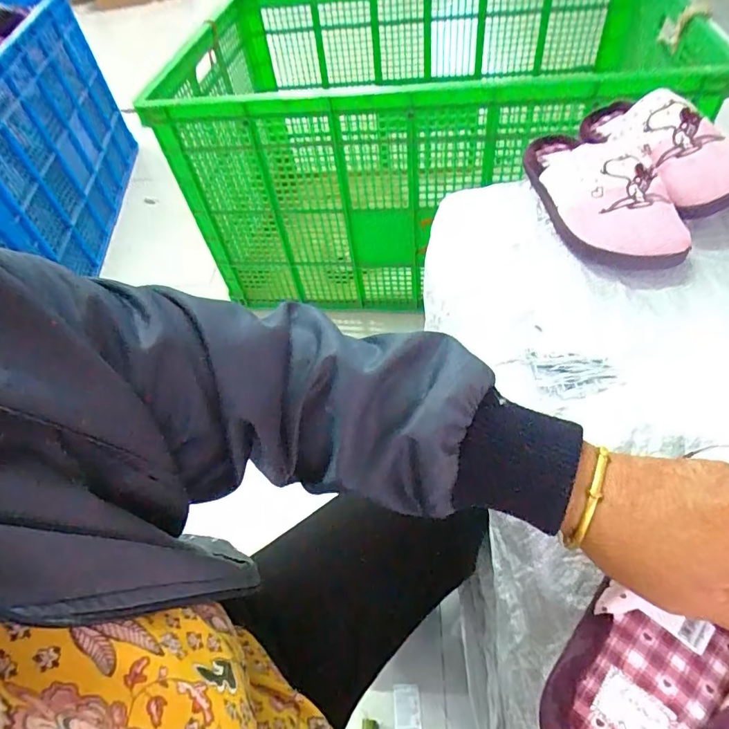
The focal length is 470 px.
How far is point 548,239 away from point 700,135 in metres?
0.18

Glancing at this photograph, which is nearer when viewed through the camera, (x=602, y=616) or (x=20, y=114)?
(x=602, y=616)

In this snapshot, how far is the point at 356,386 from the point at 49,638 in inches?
6.62

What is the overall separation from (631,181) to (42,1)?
5.179ft

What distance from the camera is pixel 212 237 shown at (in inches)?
42.89

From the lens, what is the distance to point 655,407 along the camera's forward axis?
380 mm

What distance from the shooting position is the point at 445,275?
0.56m

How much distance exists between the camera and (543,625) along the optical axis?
1.001 ft

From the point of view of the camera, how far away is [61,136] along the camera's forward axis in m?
1.30

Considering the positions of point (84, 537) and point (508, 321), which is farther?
point (508, 321)

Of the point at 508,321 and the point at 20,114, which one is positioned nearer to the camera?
the point at 508,321

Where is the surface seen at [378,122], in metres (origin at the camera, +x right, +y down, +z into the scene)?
(0.025, -0.418, 0.821)

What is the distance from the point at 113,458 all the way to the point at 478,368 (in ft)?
0.65

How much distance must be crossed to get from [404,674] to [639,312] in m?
0.63

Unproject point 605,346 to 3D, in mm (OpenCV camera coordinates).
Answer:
(213, -16, 419)

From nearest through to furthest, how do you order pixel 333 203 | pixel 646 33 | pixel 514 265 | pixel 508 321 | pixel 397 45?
pixel 508 321
pixel 514 265
pixel 333 203
pixel 646 33
pixel 397 45

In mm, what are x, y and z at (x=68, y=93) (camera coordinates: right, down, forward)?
(-821, -754, 1319)

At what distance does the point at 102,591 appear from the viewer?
178 millimetres

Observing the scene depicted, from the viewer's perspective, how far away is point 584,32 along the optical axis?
1.20 m

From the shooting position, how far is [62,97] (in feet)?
4.31

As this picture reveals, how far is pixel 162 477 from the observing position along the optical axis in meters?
0.24

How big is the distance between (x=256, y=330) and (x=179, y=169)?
0.82 metres

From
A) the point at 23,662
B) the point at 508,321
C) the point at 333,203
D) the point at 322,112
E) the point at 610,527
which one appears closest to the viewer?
the point at 23,662
